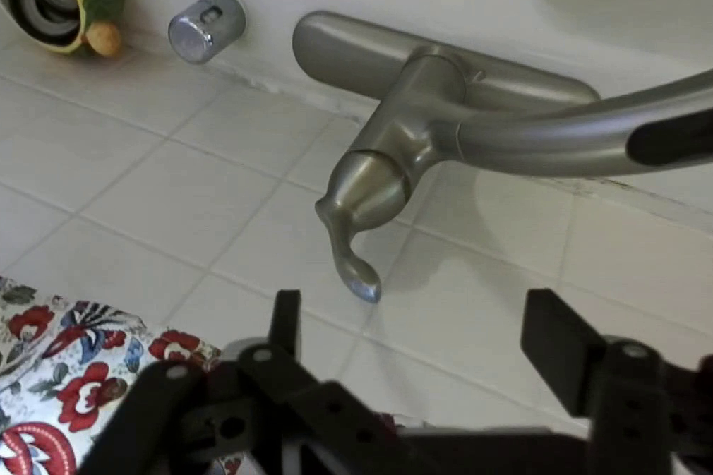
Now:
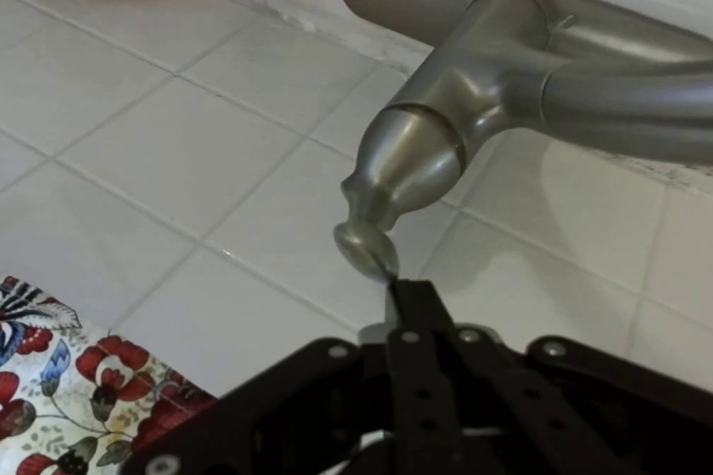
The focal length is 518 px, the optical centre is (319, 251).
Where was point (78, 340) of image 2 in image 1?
[145, 336]
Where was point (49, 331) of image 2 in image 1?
[122, 332]
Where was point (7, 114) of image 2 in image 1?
[32, 182]
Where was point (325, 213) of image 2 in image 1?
[309, 240]
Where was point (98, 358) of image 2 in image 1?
[163, 345]
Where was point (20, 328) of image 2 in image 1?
[100, 332]
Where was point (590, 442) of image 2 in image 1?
on the gripper
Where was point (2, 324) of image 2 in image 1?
[86, 331]
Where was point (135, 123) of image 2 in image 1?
[140, 180]
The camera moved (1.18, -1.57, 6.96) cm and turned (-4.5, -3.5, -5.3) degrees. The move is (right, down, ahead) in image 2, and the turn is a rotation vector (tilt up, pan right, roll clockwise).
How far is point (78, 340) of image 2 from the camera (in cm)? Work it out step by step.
Same point in image 1: (145, 336)
Lens distortion: small
Without the rotation = (145, 336) rotated by (4.5, 3.5, 5.3) degrees = (176, 279)
Shift in x = 176 - 78 = 98 px
Pixels from centre = 176 - 319 = -143 px
Depth = (focal length × move right - pixels from centre × move ahead) / shift = (518 × 1.18 - (-143) × 6.96) / 98 = (611.24 - (-995.28)) / 98 = 1606.52 / 98 = 16.4 cm
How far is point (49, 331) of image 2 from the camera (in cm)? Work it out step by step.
Same point in image 1: (122, 332)
Lens distortion: small
Without the rotation = (122, 332) rotated by (4.5, 3.5, 5.3) degrees = (154, 273)
Shift in x = 154 - 49 = 105 px
Pixels from centre = 154 - 319 = -165 px
Depth = (focal length × move right - pixels from centre × move ahead) / shift = (518 × 1.18 - (-165) × 6.96) / 105 = (611.24 - (-1148.4)) / 105 = 1759.64 / 105 = 16.8 cm
